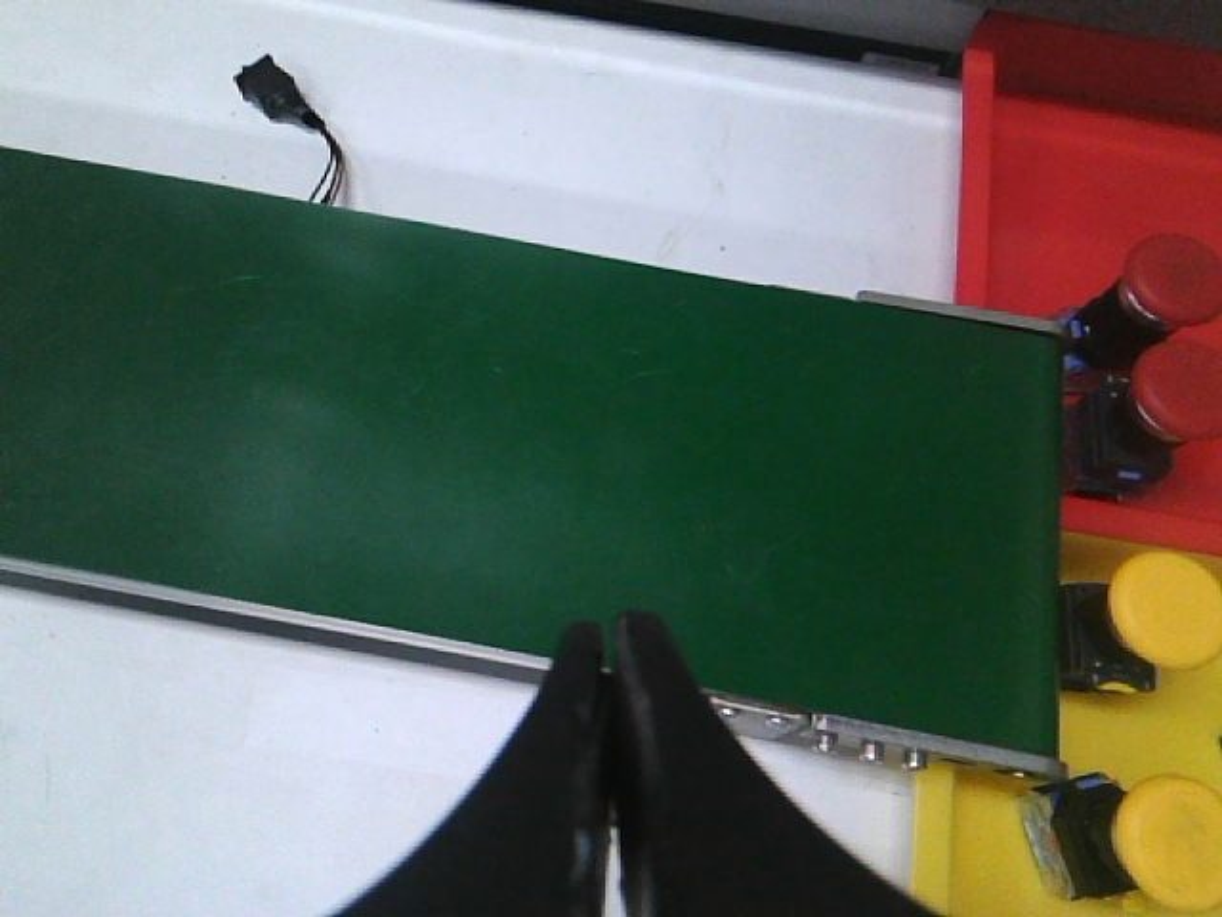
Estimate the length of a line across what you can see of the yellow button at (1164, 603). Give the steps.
Real size ≈ 3.5 cm
Edge pixels: (1164, 553), (1164, 665)
Apparent size = 665 − 553 = 112 px
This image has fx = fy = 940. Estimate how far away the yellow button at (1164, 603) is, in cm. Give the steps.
Depth = focal length × real size ÷ apparent size = 940 × 3.5 ÷ 112 = 29.4 cm
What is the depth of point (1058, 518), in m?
0.319
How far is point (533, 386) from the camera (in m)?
0.325
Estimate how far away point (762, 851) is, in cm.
6.7
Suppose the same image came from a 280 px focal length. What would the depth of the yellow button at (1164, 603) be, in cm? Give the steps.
Depth = focal length × real size ÷ apparent size = 280 × 3.5 ÷ 112 = 8.8 cm
